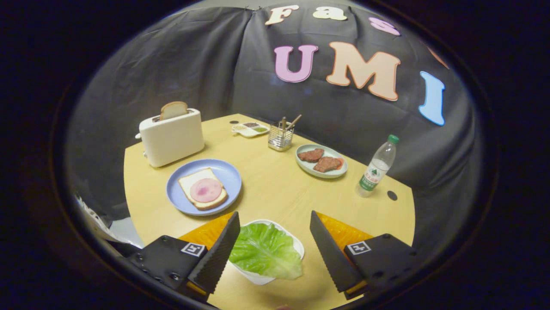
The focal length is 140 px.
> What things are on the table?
Toaster, plates of food, utensil holder, bottle, small tray, bowl with lettuce.
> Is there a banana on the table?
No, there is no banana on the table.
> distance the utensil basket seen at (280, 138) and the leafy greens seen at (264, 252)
44.9 centimetres.
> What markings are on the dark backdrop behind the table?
It has large, colorful letters on it, including U, M and I.
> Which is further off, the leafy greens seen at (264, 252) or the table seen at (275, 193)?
The table.
